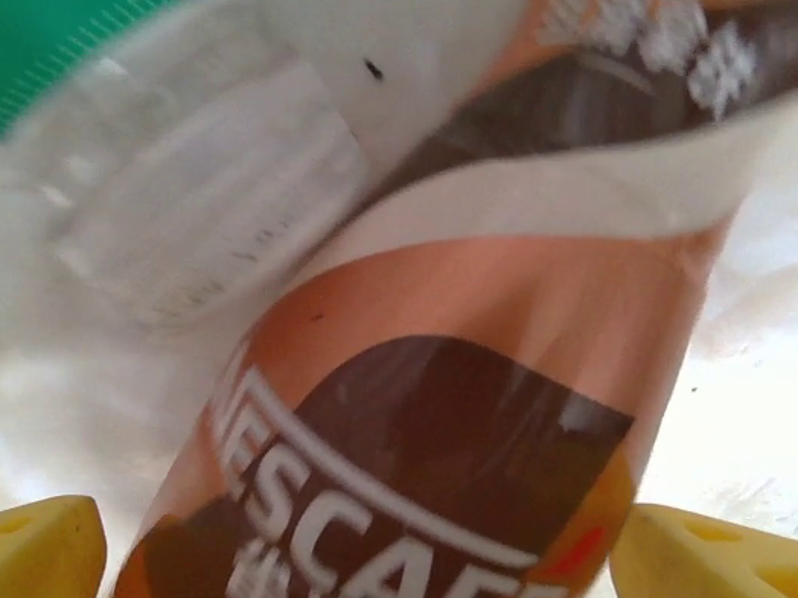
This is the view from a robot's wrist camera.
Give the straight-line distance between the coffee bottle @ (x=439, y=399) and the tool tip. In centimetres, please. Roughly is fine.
5 cm
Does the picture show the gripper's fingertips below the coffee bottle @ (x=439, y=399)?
yes
